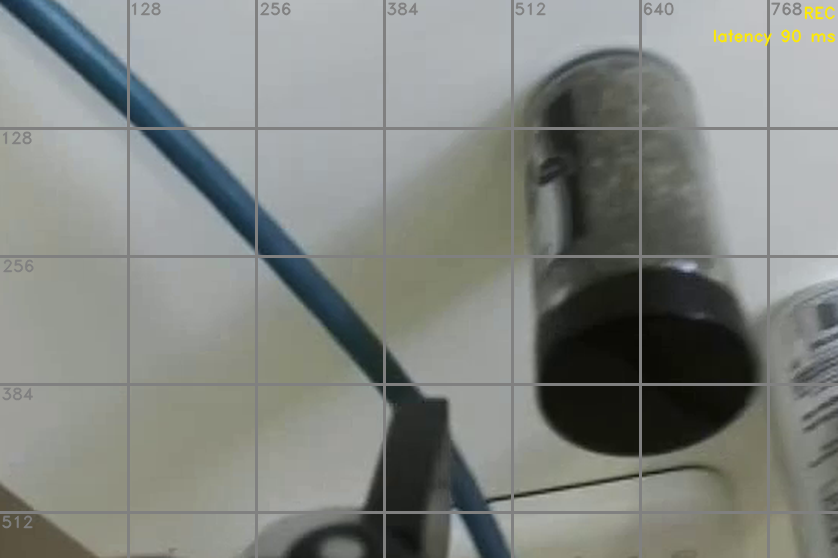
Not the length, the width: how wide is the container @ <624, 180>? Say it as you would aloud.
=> thirty-eight millimetres
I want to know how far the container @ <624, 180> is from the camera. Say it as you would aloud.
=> two hundred thirty-five millimetres
